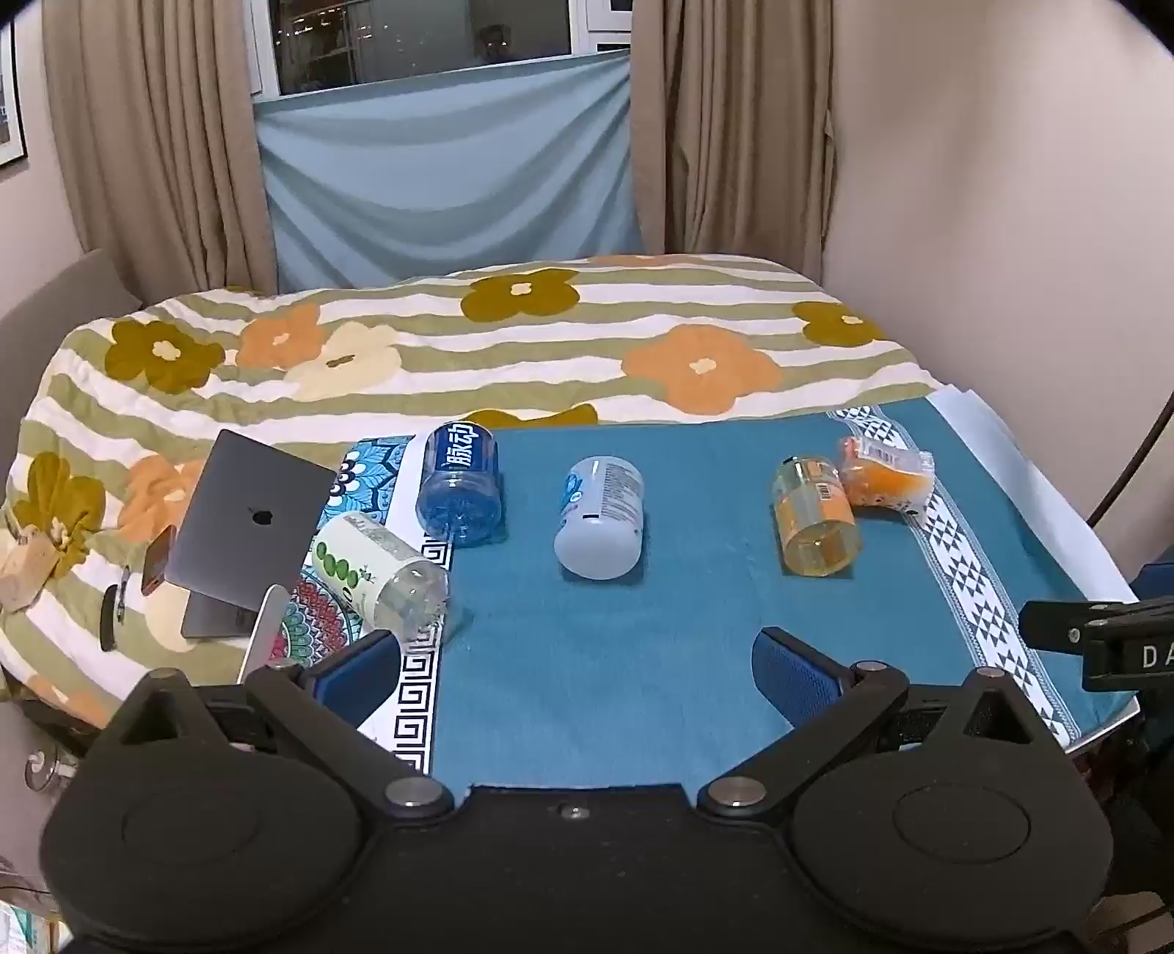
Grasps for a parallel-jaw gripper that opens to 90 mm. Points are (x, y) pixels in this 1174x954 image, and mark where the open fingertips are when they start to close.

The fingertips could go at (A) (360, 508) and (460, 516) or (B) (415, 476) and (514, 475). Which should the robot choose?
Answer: B

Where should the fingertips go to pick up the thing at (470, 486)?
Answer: [[415, 487], [511, 476]]

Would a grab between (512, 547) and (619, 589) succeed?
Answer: No

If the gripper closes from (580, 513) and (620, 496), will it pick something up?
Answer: No

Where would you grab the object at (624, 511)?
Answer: [[550, 517], [655, 522]]

